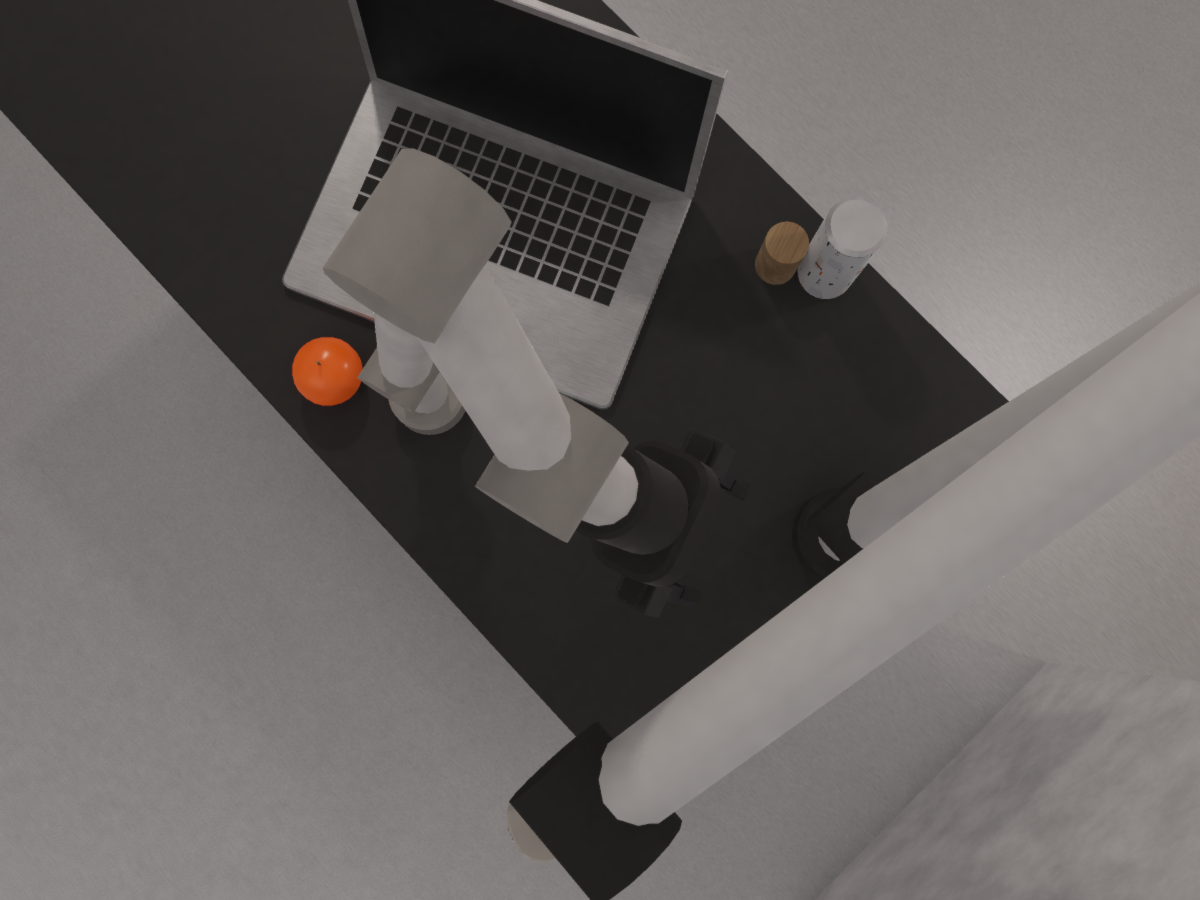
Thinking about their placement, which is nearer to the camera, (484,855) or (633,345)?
(633,345)

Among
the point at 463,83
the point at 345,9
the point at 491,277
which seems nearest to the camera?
the point at 491,277

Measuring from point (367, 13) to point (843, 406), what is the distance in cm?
55.6

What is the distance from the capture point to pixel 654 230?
1045 mm

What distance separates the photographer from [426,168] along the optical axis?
42.5 centimetres

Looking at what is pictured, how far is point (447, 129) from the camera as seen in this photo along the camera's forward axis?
1.059 m

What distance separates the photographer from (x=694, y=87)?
0.878 metres

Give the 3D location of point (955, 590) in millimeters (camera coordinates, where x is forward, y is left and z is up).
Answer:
(509, -165, -65)

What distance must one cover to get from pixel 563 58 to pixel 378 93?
24.2 centimetres

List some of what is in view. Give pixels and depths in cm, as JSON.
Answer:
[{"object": "laptop", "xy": [544, 151], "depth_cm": 105.6}, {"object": "cylinder", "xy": [781, 253], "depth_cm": 98.8}]

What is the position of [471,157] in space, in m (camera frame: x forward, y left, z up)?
(1.054, 0.124, 0.281)

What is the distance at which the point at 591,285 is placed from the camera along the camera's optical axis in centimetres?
103.6

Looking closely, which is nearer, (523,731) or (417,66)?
(417,66)

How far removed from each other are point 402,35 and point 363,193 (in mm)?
154

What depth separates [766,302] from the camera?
3.438 ft

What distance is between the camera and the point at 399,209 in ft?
1.386

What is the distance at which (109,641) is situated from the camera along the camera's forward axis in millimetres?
1607

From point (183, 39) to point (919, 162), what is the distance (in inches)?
43.81
